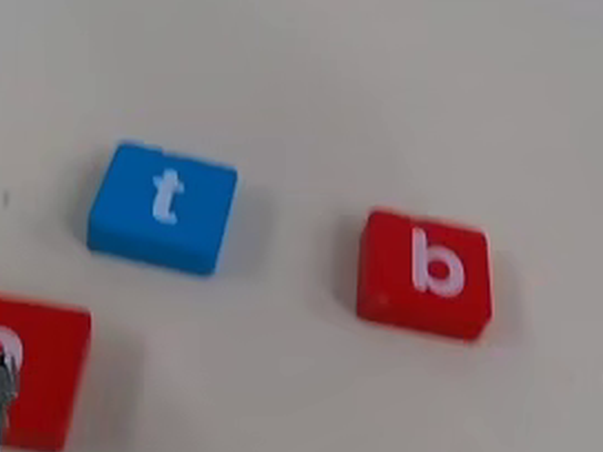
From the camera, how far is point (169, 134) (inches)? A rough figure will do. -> 9 in
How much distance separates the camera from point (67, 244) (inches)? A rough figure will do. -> 8 in
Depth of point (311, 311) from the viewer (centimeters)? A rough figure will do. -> 21 cm
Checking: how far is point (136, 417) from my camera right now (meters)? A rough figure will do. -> 0.18 m
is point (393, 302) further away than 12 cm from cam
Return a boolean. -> True
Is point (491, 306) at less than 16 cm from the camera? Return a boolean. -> False
